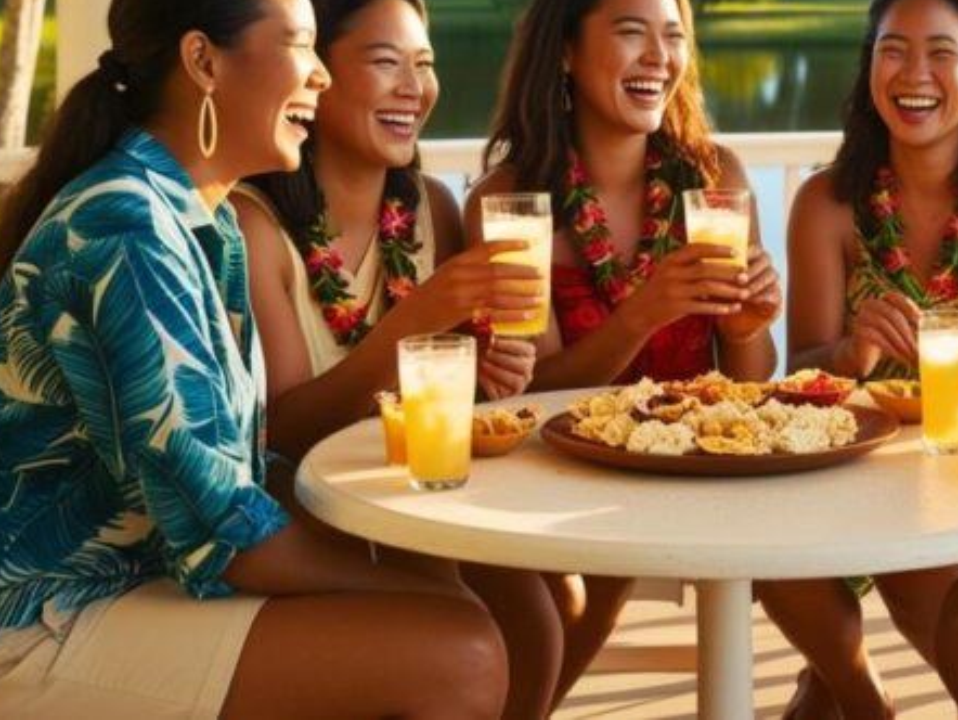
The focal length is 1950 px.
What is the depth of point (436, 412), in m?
2.229
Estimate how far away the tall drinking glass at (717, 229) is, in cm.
267.8
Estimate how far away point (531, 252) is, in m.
2.623
